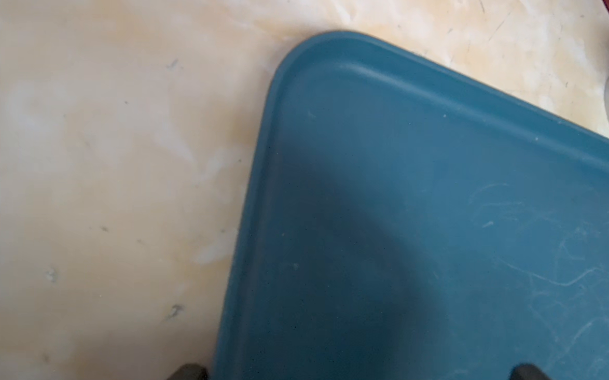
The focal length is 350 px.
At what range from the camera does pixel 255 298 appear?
0.355ft

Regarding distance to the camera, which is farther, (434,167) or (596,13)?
(596,13)

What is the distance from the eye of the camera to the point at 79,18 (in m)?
0.112

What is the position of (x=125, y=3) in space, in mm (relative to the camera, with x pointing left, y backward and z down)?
(54, -117, -54)

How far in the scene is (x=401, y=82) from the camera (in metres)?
0.139

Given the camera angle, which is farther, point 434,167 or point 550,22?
point 550,22

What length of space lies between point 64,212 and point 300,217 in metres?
0.063

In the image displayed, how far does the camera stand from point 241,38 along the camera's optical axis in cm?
12.6

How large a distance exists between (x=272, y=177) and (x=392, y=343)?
67 mm

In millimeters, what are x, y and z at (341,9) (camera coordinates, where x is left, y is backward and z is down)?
(-16, -141, -69)

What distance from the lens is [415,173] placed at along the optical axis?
0.133 metres

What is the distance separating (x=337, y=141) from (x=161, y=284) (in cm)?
7.0

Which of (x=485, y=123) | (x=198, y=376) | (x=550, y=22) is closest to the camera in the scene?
(x=198, y=376)

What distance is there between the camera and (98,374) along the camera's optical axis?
9.7 cm

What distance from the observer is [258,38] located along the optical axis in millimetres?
128

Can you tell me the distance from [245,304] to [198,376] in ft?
0.067

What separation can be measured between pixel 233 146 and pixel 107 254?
0.044 m

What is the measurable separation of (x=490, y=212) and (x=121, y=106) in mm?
139

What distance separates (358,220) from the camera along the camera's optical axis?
12.3 centimetres

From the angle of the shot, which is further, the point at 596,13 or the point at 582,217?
the point at 596,13

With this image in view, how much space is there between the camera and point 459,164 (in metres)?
0.140

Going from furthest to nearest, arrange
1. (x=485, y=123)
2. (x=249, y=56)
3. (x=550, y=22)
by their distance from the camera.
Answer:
(x=550, y=22) → (x=485, y=123) → (x=249, y=56)

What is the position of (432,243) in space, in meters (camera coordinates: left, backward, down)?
(-0.050, -0.129, 0.019)
